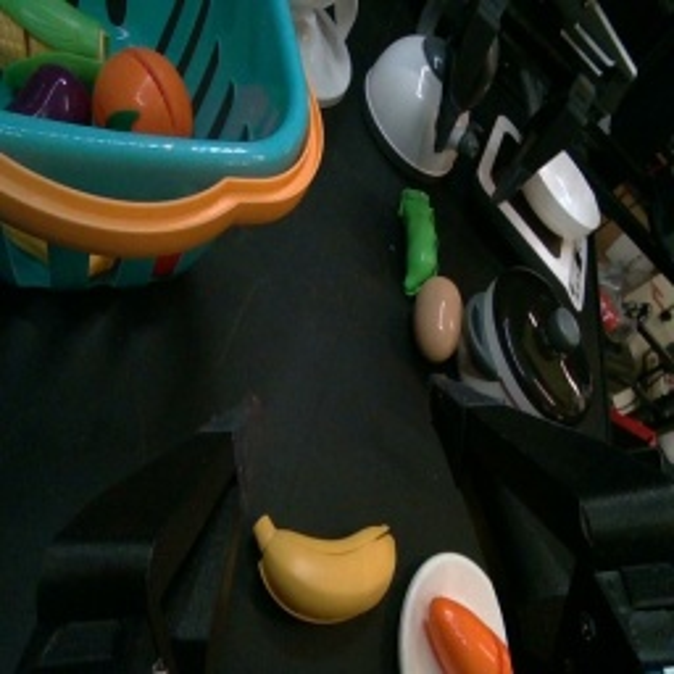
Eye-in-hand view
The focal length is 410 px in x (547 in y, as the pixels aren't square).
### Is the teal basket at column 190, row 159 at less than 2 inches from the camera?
Nope.

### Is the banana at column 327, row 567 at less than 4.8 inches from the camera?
Nope.

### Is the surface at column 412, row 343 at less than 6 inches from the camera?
Nope.

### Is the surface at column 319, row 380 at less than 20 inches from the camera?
Yep.

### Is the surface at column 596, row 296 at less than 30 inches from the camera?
Yep.

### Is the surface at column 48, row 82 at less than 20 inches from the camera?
Yep.

